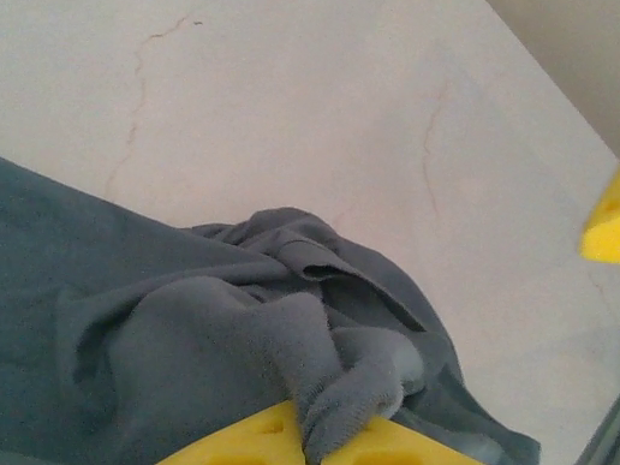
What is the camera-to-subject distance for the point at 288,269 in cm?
25.4

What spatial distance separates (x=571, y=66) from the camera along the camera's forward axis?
0.64m

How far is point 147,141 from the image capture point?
0.34 meters

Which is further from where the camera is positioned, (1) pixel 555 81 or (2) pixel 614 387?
(1) pixel 555 81

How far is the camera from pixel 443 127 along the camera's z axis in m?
0.48

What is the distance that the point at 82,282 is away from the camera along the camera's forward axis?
259 millimetres

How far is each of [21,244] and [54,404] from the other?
0.09 meters

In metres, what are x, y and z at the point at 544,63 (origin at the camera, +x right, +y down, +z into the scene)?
(0.324, -0.234, 0.659)

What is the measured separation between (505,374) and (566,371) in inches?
2.72

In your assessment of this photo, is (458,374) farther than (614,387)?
No

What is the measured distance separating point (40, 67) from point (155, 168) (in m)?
0.11

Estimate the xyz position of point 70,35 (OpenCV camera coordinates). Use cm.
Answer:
(-17.9, -14.7, 35.5)

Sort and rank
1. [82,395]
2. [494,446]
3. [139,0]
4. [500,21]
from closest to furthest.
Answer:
[82,395]
[494,446]
[139,0]
[500,21]

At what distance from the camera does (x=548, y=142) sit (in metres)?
0.54

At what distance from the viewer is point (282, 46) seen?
0.44m

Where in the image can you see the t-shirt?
[164, 338]

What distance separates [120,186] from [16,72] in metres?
0.11

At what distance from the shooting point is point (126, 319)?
0.758ft
